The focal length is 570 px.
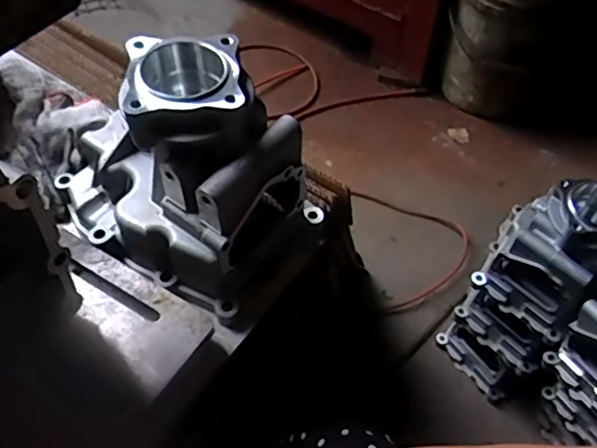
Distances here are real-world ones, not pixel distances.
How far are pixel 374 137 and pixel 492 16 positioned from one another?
0.396m

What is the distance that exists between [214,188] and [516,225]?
0.590m

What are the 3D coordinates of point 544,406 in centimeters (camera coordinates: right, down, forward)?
(43.6, 32.4, 99.3)

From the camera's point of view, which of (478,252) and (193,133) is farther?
(478,252)

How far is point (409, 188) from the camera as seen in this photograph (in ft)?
4.618

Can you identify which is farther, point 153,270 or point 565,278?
point 565,278

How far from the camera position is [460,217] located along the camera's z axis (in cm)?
139.8

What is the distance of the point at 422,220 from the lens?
1274mm

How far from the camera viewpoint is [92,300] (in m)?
0.522

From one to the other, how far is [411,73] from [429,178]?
314mm

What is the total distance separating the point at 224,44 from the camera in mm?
478

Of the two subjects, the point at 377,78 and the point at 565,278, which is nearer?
the point at 565,278

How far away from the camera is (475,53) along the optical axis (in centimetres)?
137.1

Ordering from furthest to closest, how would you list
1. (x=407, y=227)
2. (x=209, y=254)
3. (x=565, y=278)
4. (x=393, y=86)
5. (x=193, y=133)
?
(x=393, y=86) > (x=407, y=227) > (x=565, y=278) > (x=209, y=254) > (x=193, y=133)

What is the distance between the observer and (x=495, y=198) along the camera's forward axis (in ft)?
4.630

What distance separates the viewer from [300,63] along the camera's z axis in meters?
1.612

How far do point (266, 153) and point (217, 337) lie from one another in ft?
0.599

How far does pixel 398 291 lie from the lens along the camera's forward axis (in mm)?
1306

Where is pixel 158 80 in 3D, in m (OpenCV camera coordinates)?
(-0.110, -0.113, 0.457)

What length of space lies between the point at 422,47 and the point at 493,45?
0.603 feet

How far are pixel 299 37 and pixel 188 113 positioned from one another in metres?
1.322

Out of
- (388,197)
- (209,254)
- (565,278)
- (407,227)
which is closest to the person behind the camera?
(209,254)

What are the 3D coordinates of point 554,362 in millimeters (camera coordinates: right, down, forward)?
(385, 209, 843)
